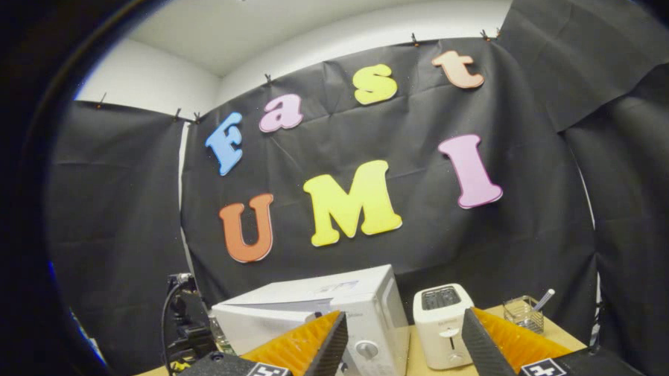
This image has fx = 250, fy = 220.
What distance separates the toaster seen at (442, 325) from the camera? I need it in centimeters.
34.0 centimeters
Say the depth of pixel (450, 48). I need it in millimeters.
938 millimeters
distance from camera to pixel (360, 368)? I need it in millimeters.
333 millimeters
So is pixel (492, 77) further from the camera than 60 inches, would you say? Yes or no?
no
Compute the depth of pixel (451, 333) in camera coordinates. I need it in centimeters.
32.4 centimeters
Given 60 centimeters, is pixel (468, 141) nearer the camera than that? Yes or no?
no
